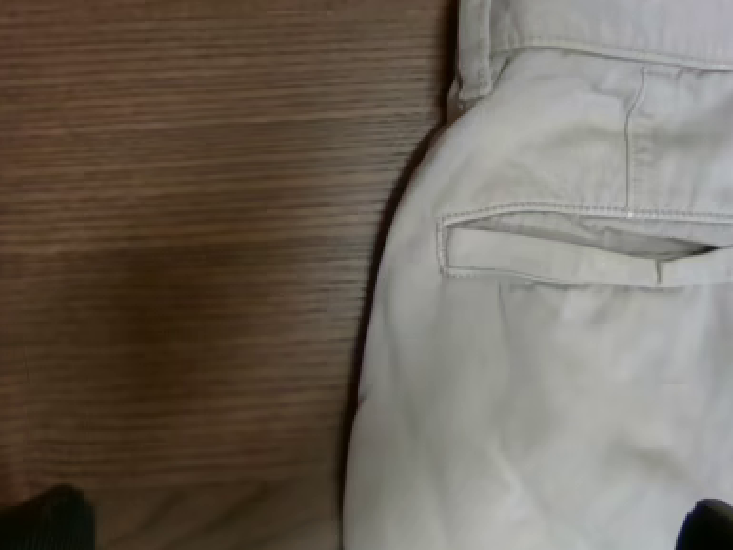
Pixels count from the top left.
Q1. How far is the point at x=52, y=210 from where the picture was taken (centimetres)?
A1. 22.6

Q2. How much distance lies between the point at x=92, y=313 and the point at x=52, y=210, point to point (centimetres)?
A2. 3.9

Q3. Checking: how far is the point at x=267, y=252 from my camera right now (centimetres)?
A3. 23.0

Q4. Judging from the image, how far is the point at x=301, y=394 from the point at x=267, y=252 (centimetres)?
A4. 5.5

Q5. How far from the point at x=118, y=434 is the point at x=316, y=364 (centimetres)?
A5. 7.7

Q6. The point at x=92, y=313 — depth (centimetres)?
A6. 22.8

